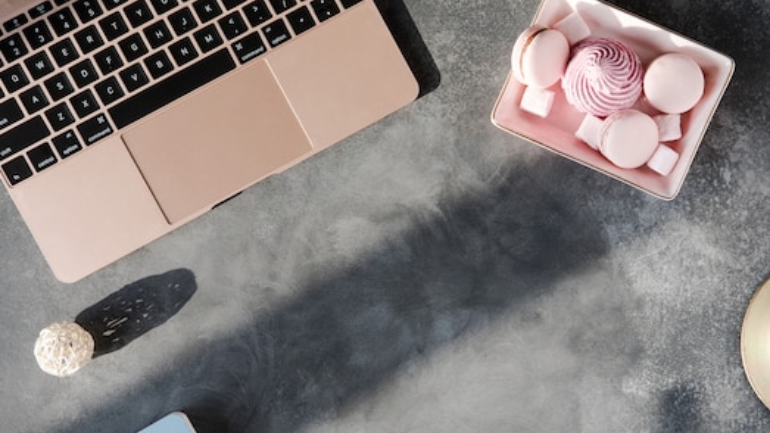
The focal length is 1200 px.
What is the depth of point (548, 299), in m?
0.928
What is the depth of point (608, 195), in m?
0.927
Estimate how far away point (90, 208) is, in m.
0.880
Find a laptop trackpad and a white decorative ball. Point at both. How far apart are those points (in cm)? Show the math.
Laptop trackpad: pixel (217, 142), depth ≈ 88.3 cm
White decorative ball: pixel (64, 348), depth ≈ 89.1 cm
Difference in the image plane ≈ 19.1 cm
Depth difference = 89.1 - 88.3 = 0.8 cm
Total distance = √(difference in the image plane² + depth difference²) = √(19.1² + 0.8²) = 19.1 cm
